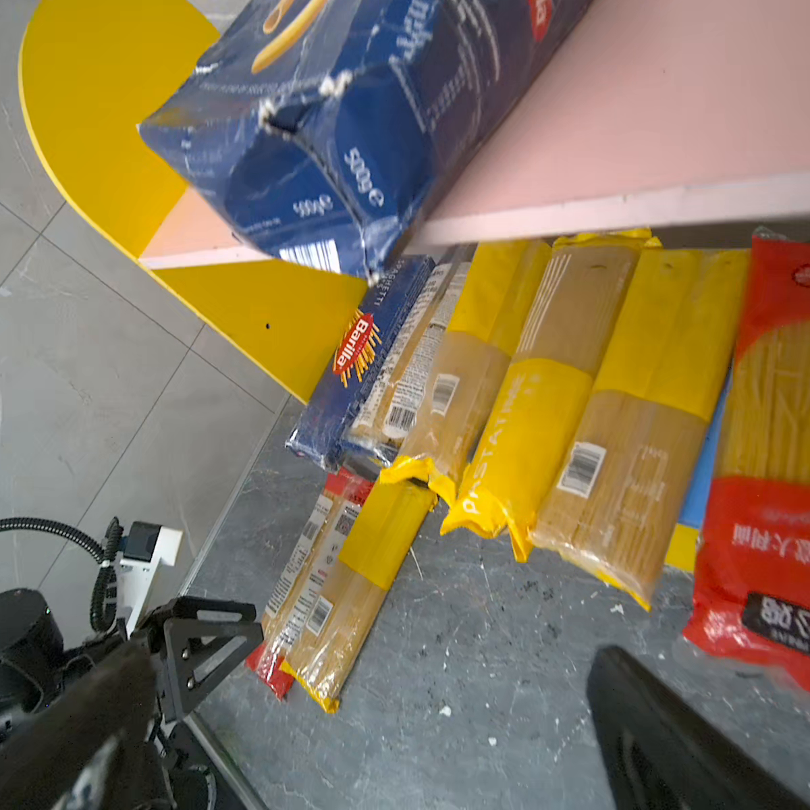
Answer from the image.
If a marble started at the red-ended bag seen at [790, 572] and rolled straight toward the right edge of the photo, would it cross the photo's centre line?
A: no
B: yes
A
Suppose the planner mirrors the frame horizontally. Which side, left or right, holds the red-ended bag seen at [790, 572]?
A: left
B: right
A
